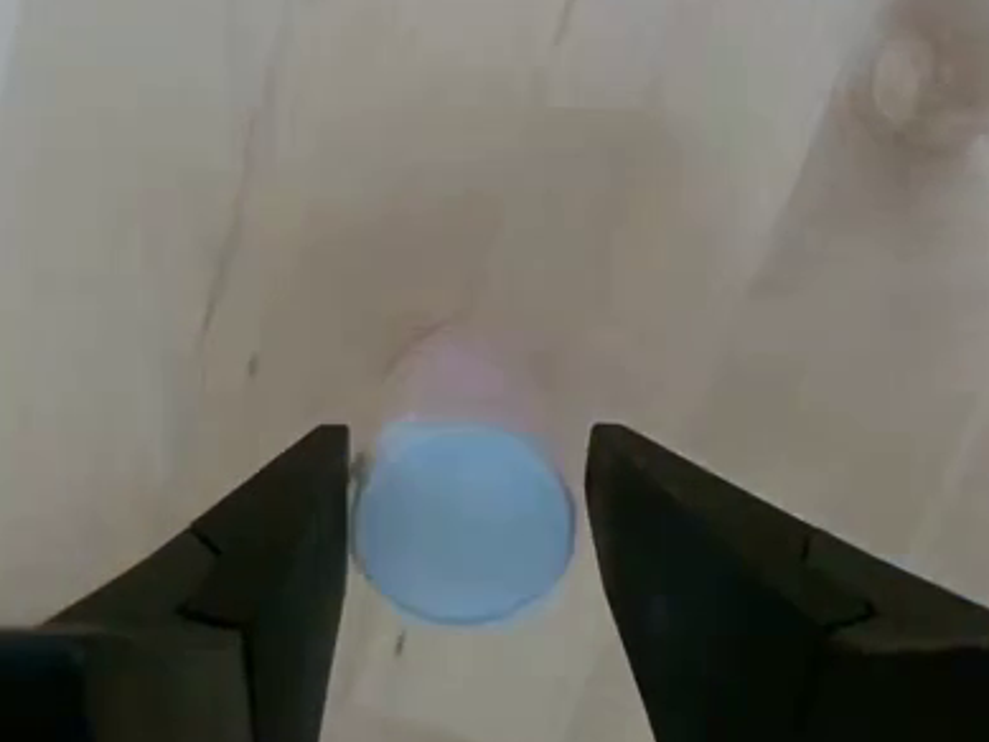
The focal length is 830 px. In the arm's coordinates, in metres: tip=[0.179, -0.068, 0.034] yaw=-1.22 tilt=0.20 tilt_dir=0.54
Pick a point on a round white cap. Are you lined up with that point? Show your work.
Round white cap: at (461, 519)
Going straight down, the gripper lands at: (464, 471)
Error right in the picture ≈ -0.001 m
Error up in the picture ≈ 0.000 m
Picture right, in the arm's axes = (cos(yaw), sin(yaw)) = (cos(-1.22), sin(-1.22)) = (0.344, -0.939)
Picture up, in the arm's axes = (-sin(yaw), cos(yaw)) = (0.939, 0.344)
Move = error right × picture right + error up × picture up = -0.001 × (0.344, -0.939) + 0.000 × (0.939, 0.344) = (0.000, 0.001) m
Target = tip + move = (0.179, -0.068) + (0.000, 0.001) = (0.179, -0.067) m
Length of the move = √(0.000² + 0.001²) = 0.001 m
Lined up (within 0.02 m)? 0.001 < 0.02, so yes
